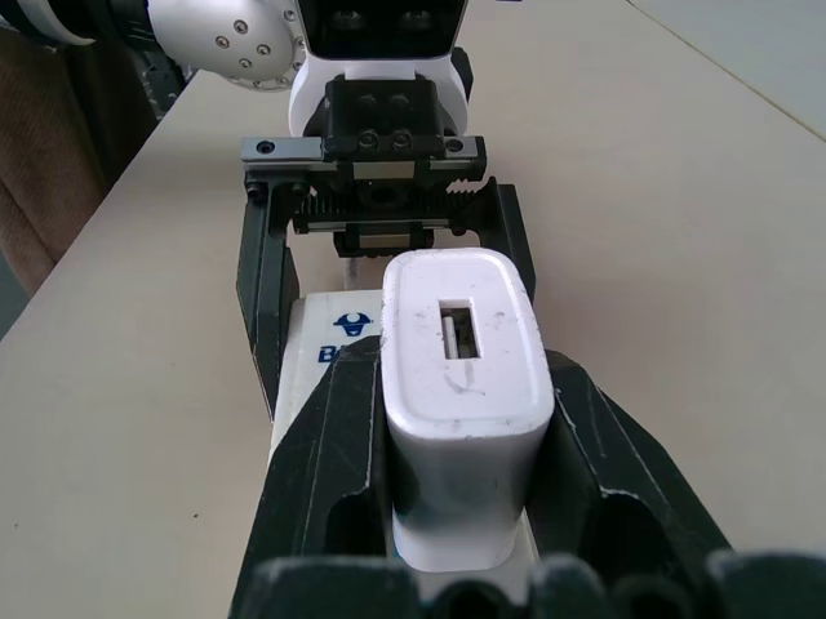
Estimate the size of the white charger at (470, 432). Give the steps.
True span ≈ 5.5 cm
Edge pixels: (458, 249), (480, 570)
Span in pixels = sqrt((480 - 458)^2 + (570 - 249)^2) = 322 px
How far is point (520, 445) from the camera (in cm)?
6.7
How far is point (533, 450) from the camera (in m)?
0.070
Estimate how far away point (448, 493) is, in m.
0.074
